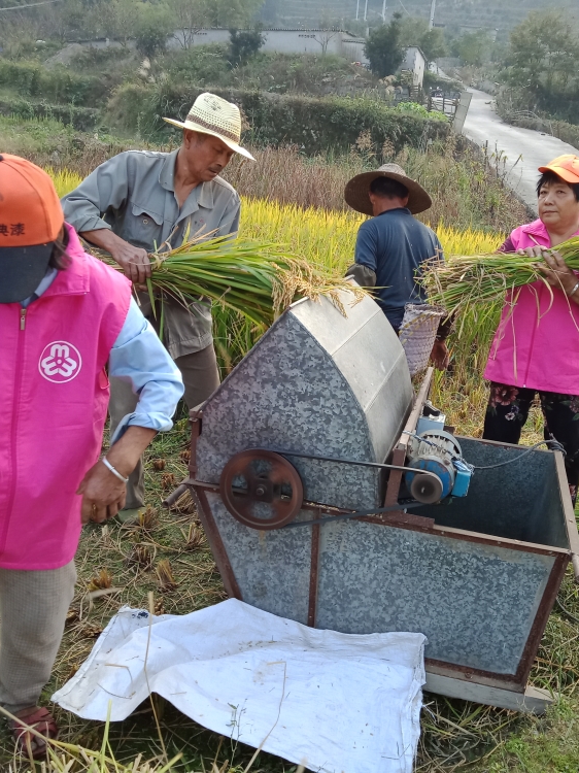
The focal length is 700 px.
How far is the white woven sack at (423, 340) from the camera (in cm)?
320.8
